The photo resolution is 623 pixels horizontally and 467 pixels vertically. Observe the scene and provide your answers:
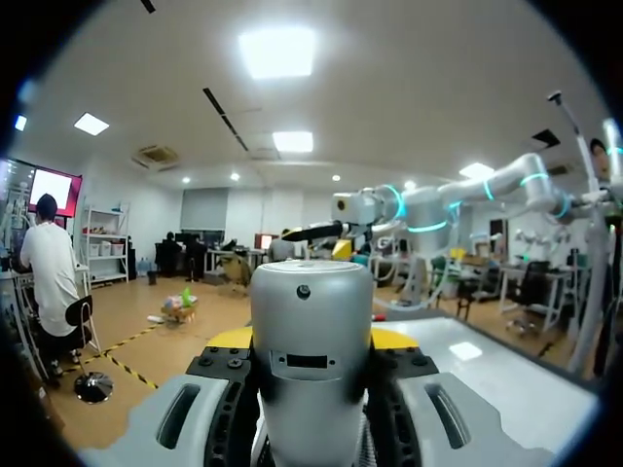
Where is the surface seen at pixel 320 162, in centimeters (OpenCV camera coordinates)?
(7.9, -149.6, 376.1)

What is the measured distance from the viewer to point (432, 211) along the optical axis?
0.432 meters

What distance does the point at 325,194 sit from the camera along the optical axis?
4888 millimetres

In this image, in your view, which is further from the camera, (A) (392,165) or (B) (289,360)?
(A) (392,165)

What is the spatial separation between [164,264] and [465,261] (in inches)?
278.69

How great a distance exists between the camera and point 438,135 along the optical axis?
91.48 inches

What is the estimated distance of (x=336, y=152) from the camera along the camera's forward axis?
11.034ft

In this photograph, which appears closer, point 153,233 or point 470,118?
point 470,118

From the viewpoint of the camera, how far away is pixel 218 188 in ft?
15.985

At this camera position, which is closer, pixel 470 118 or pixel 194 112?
pixel 470 118

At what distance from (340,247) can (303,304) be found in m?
0.280

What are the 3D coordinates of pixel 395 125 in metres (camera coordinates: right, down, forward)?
(1.080, -1.572, 2.355)

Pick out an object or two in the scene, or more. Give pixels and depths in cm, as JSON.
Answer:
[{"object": "probe", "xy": [311, 306], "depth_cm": 6.8}]

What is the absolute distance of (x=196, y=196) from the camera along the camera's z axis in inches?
190.10

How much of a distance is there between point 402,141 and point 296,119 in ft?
5.347

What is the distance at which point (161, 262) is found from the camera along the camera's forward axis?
4.152m

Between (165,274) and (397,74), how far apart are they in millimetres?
5944

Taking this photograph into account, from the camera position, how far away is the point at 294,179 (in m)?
4.623
